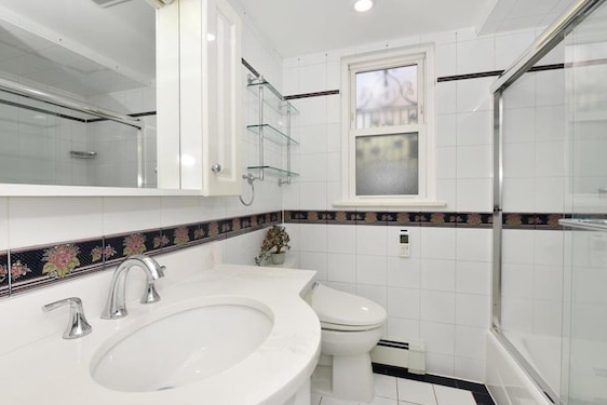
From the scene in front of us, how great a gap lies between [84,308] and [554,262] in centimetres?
219

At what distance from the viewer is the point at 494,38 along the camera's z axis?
1.73 meters

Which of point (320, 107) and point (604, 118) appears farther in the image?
point (320, 107)

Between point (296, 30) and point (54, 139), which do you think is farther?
point (296, 30)

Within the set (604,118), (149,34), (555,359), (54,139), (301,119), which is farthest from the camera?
(301,119)

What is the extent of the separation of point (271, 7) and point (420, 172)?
135 cm

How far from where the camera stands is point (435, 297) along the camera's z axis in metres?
1.82

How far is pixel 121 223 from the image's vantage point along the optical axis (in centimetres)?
85

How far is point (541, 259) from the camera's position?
1.67 meters

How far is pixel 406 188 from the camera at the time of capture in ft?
6.40

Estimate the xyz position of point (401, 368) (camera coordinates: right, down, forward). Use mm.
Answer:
(616, 1052, 1808)

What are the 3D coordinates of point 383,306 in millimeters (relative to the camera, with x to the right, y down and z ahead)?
(536, 694, 1907)

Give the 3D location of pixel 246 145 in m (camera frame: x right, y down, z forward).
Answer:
(-0.32, -0.32, 1.58)

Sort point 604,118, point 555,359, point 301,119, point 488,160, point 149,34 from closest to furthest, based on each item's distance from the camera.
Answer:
point 149,34 → point 604,118 → point 555,359 → point 488,160 → point 301,119

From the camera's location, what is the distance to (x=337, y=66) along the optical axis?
1993 millimetres

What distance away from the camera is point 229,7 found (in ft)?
3.68

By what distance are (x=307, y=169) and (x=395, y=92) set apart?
812 mm

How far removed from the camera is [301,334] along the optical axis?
625 mm

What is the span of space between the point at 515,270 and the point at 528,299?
18cm

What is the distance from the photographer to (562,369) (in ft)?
3.89

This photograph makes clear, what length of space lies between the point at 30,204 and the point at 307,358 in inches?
27.2

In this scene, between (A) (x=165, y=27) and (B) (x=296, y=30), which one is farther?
(B) (x=296, y=30)

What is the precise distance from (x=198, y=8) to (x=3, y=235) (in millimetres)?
905
